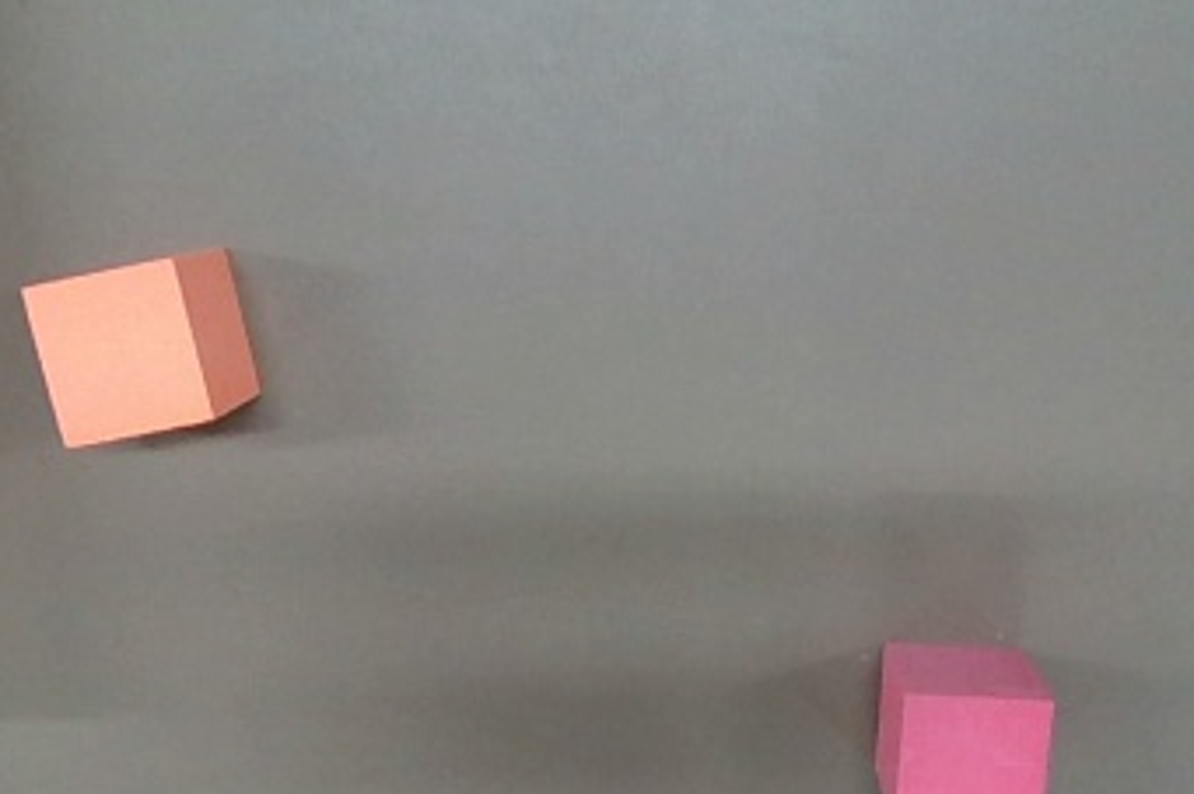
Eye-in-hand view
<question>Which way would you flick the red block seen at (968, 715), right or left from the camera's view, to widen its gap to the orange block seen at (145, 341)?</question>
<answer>right</answer>
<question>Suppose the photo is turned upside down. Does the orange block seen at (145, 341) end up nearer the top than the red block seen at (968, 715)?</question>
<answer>no</answer>
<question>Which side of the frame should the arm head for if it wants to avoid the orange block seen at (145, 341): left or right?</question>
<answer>right</answer>
